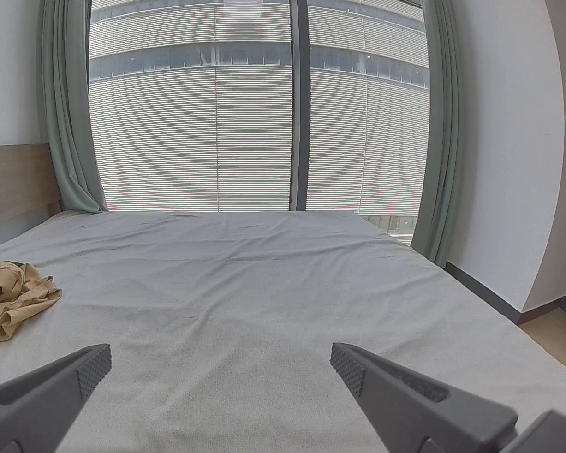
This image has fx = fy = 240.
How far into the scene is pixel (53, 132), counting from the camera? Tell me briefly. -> About 94 cm from the camera.
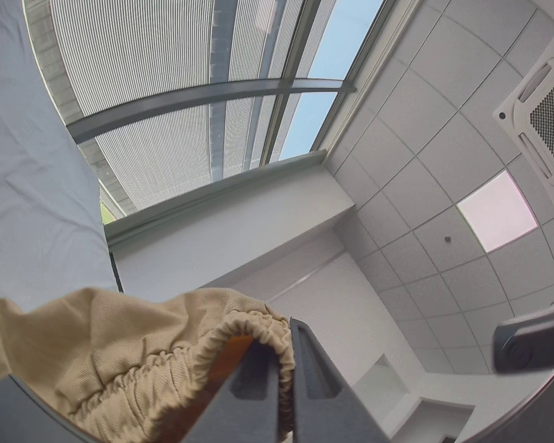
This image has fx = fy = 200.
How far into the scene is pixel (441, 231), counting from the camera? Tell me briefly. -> About 132 cm from the camera.
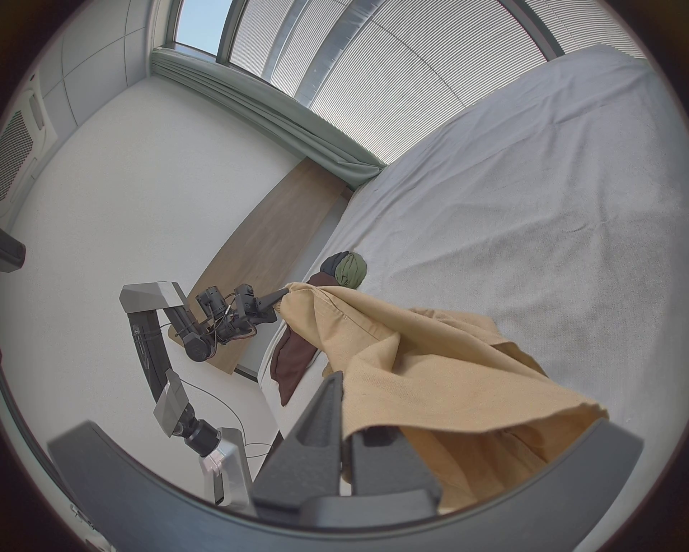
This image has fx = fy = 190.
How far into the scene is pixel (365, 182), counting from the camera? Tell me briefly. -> About 125 cm from the camera.
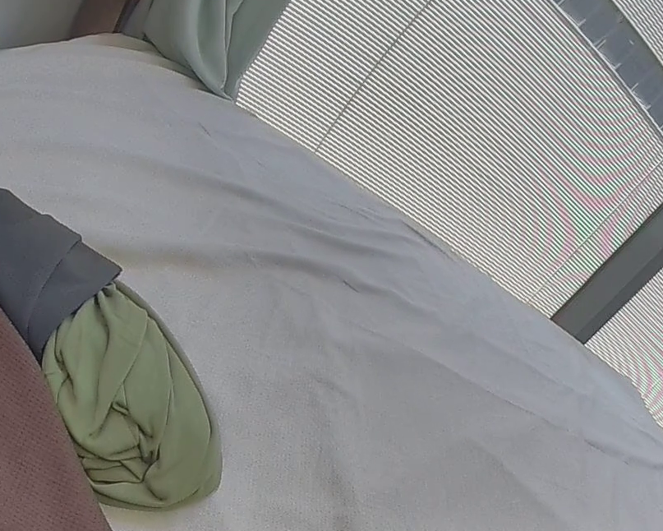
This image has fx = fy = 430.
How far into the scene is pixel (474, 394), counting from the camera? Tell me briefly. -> About 52 cm from the camera.
